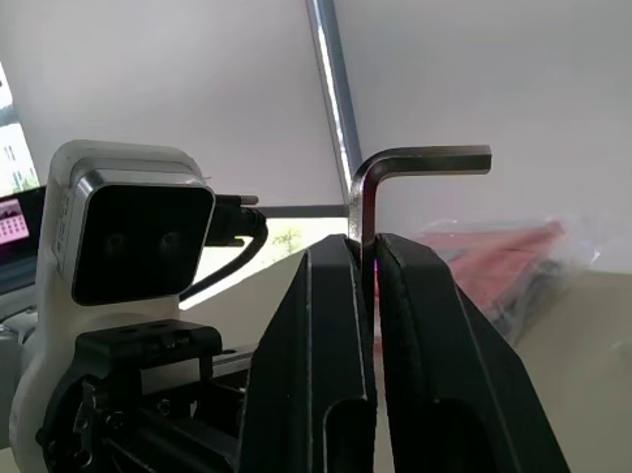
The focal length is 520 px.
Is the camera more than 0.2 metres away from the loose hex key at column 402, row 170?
No
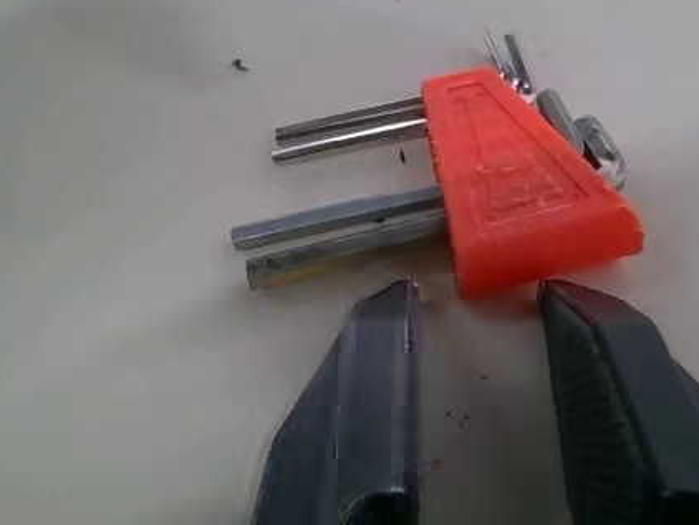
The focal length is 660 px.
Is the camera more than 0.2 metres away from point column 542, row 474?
No
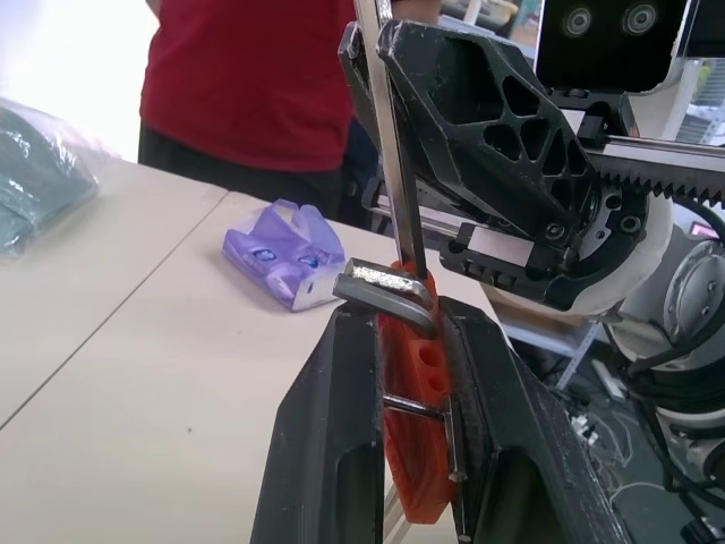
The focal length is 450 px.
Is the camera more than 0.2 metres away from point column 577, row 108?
No
